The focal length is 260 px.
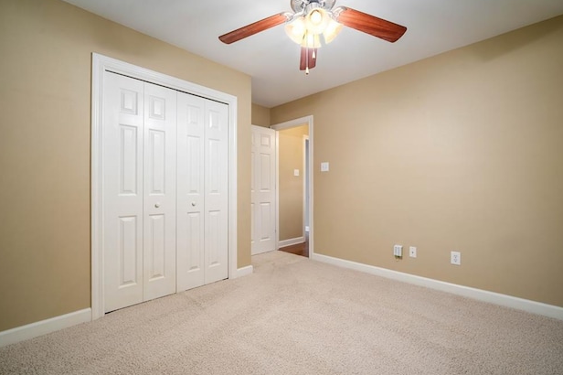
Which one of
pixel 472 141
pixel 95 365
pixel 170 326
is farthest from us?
pixel 472 141

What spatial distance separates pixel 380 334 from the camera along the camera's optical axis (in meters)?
1.91

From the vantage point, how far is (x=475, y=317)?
217 centimetres

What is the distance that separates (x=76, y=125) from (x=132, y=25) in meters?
1.01

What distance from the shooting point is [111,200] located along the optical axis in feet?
7.27

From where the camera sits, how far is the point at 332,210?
376cm

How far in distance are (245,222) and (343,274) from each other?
137 centimetres

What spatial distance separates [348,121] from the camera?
358cm

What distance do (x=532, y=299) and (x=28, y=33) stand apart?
14.7ft

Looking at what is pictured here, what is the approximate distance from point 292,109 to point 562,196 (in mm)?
3308

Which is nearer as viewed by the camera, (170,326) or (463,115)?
(170,326)

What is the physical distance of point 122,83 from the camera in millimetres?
2299

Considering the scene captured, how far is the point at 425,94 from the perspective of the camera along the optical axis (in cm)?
289

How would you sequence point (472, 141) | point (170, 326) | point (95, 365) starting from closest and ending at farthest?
point (95, 365)
point (170, 326)
point (472, 141)

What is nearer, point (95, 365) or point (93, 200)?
point (95, 365)

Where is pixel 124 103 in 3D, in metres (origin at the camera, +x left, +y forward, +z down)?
(1.38, 2.31, -0.74)

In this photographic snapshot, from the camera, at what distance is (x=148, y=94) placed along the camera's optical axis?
246cm

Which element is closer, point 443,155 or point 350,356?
point 350,356

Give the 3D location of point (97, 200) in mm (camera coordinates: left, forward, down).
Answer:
(1493, 2125, 107)

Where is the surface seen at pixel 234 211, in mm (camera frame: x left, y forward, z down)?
(560, 3128, 288)

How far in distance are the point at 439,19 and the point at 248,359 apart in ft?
9.68

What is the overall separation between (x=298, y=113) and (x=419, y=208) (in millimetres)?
2293

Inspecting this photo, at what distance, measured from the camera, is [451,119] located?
271 cm
